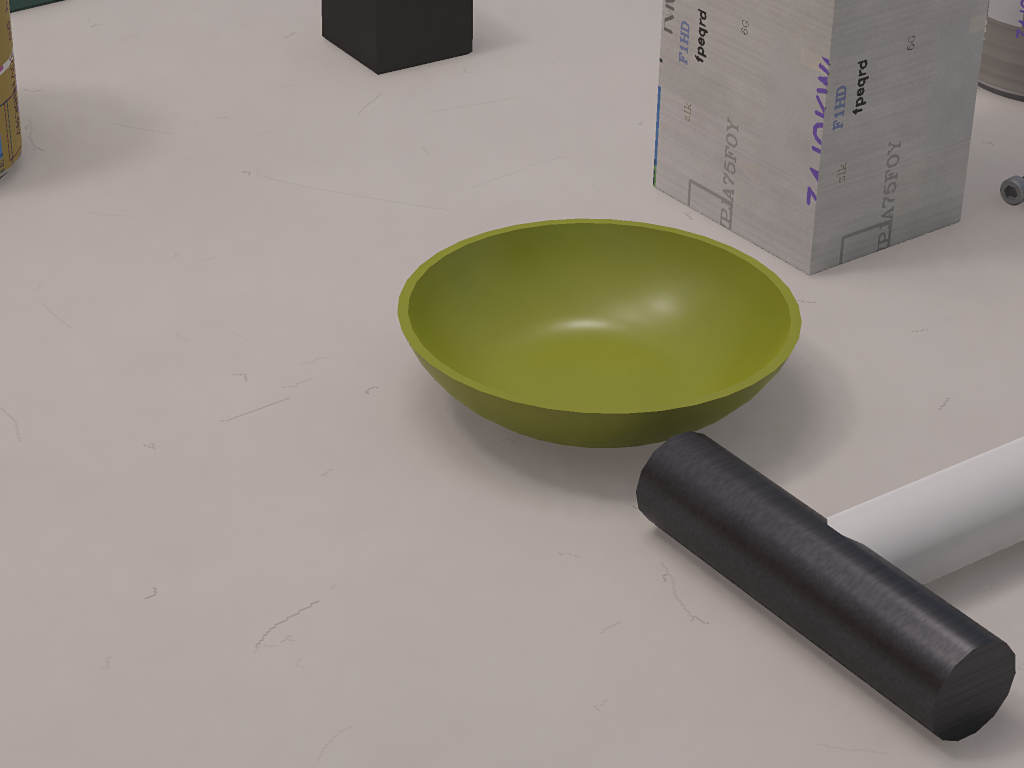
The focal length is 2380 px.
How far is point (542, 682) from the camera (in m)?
0.571
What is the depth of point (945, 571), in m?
0.600
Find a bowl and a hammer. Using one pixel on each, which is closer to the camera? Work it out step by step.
Bowl: at (598, 329), depth: about 71.2 cm
Hammer: at (858, 568), depth: about 56.9 cm
Compare the depths: 56.9 < 71.2
Answer: hammer
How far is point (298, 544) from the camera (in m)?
0.620
